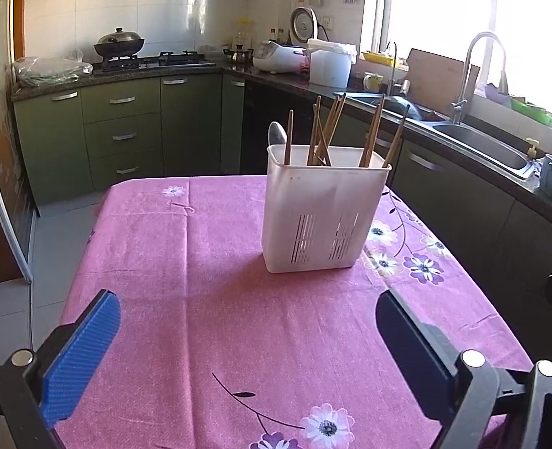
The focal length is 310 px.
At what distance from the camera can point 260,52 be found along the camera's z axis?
1.499 meters

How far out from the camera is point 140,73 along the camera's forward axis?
1447mm

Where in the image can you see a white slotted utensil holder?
(323,210)

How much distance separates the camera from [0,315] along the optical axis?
0.906 meters

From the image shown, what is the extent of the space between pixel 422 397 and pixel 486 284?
0.898 metres

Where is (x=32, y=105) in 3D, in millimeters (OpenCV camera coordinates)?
(-1271, -618, 1157)

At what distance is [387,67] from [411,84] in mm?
193

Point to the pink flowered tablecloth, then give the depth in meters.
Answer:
(230,331), 0.324 meters

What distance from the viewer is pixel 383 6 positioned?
1392 millimetres

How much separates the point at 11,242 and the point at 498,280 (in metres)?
1.784

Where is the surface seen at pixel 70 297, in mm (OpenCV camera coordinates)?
(-254, 95, 316)

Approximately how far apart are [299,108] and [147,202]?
938 millimetres

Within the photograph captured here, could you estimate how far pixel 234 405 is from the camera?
252 millimetres

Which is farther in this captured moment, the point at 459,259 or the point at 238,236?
the point at 459,259

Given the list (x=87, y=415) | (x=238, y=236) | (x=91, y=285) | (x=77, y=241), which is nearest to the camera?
(x=87, y=415)

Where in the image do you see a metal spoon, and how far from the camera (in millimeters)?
(278, 133), 358 millimeters

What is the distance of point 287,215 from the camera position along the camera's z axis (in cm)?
35.1

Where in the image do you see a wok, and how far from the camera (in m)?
[120,44], 1.403 m

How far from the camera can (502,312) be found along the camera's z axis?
27.94 inches

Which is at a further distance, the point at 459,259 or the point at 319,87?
the point at 319,87

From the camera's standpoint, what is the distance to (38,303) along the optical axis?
1.028m
